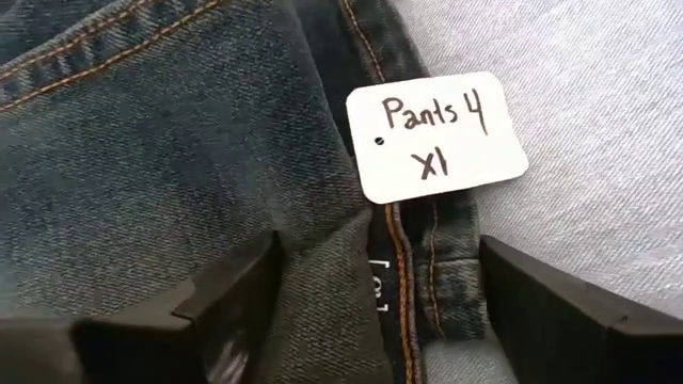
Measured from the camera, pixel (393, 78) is 115 mm away.
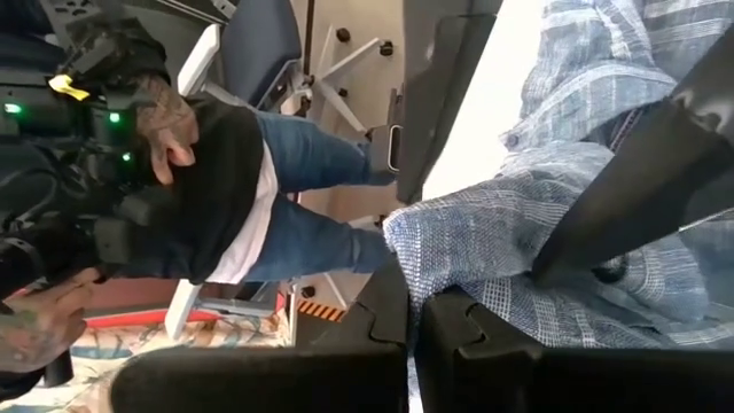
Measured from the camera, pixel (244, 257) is 749 mm away.
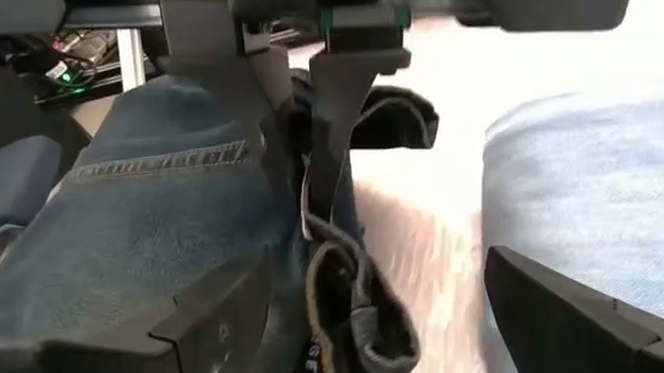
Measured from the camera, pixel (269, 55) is 131 mm away.
